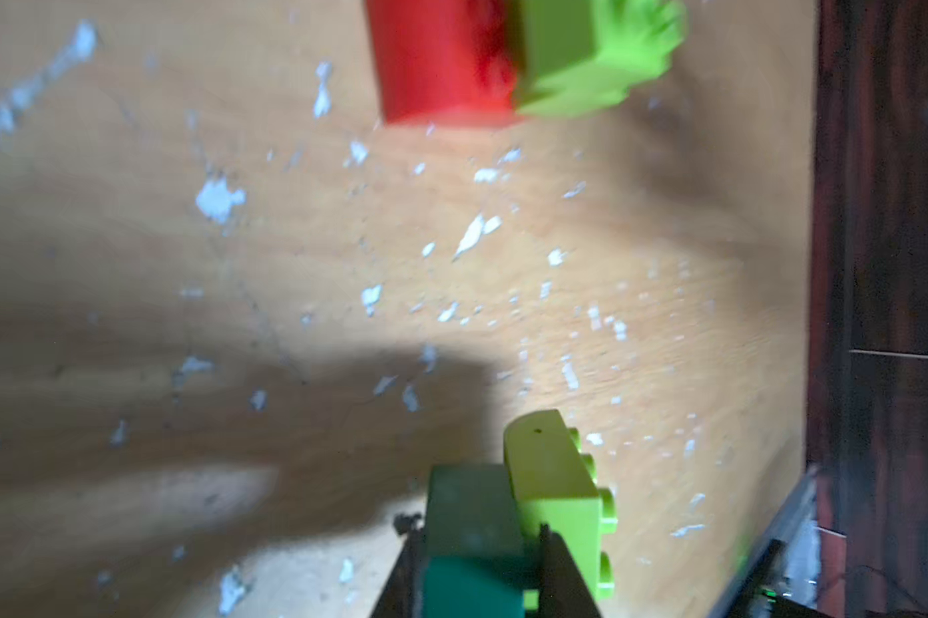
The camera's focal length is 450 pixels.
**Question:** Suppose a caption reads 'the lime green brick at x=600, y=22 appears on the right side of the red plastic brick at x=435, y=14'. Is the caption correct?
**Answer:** yes

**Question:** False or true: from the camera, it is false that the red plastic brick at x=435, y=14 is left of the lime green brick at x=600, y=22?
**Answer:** false

